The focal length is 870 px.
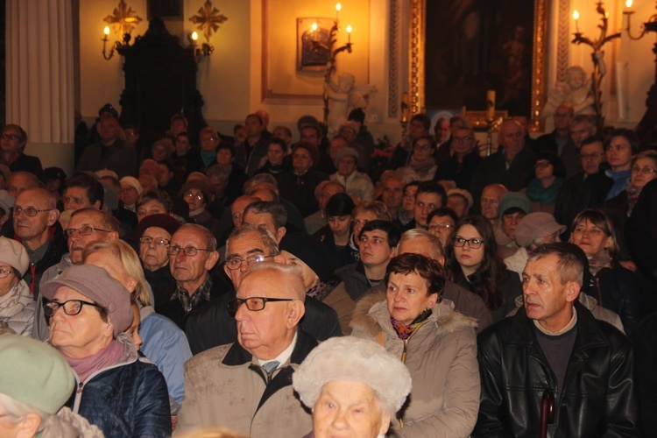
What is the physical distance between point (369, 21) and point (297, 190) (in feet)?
27.4

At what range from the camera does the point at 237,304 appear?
3650 millimetres

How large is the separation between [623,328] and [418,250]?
1242 mm

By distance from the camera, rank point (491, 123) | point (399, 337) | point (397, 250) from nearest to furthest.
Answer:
point (399, 337)
point (397, 250)
point (491, 123)

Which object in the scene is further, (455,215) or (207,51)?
(207,51)

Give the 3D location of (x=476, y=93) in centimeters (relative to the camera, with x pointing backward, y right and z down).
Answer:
(-1703, 288, -246)

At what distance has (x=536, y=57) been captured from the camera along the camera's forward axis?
16344mm

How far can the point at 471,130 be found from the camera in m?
10.3

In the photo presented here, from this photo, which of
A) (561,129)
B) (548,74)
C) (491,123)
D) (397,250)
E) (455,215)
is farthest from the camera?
(548,74)

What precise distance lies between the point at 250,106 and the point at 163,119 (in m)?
1.75

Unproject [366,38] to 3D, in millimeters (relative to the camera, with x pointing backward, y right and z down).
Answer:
(-17359, 759, -3585)

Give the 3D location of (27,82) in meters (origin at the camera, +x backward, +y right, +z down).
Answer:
(-9.81, -3.39, -1.53)

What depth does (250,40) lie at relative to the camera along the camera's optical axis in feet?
56.9

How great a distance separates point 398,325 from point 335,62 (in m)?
13.7

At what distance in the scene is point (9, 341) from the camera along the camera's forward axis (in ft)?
9.22

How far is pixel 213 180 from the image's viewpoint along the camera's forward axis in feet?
32.4

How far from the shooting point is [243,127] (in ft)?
44.2

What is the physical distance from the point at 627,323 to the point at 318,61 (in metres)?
12.9

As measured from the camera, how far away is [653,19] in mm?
12891

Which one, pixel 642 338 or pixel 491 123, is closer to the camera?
pixel 642 338

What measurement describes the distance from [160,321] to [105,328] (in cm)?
70

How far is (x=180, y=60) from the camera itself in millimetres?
17281

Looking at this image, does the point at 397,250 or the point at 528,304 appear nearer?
the point at 528,304
